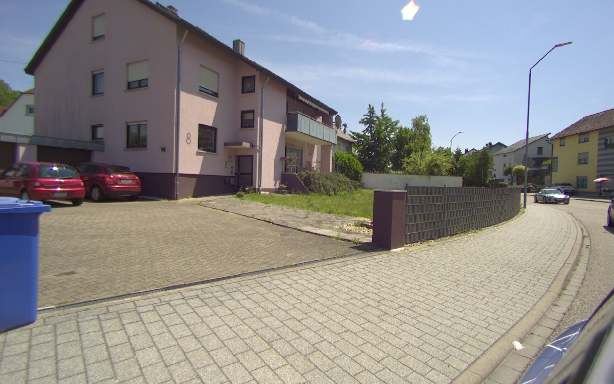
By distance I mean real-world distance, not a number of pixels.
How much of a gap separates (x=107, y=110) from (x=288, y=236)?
47.5 feet

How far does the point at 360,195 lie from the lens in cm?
1975

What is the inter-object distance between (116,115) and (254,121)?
7.01m

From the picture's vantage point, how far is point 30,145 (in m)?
14.0

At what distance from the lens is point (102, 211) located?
33.1 feet

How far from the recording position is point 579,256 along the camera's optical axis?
6.49m

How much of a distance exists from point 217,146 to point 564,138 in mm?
48732

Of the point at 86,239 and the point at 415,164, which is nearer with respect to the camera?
the point at 86,239

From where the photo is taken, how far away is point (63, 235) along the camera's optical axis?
21.2 feet

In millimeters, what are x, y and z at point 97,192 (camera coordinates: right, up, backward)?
(-8149, -167, -12604)

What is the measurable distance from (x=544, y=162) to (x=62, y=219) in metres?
74.4

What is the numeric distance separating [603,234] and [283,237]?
1039 cm

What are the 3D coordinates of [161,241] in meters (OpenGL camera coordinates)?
(-2.78, -1.01, -6.26)

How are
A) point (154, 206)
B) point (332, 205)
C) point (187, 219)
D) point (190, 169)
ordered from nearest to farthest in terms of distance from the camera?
point (187, 219)
point (154, 206)
point (332, 205)
point (190, 169)

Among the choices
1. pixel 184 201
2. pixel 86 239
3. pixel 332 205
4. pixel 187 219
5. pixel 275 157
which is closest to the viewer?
pixel 86 239

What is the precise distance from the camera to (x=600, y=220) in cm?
1420

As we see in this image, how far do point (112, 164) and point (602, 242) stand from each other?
17059 mm

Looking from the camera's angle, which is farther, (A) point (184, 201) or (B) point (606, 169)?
(B) point (606, 169)

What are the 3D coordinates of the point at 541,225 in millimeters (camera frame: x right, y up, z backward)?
(8139, -1231, -10843)

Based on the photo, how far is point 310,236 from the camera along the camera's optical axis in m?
7.38

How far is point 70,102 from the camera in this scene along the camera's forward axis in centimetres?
1830

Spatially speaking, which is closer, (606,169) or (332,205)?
(332,205)

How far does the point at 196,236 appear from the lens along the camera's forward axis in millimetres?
6799
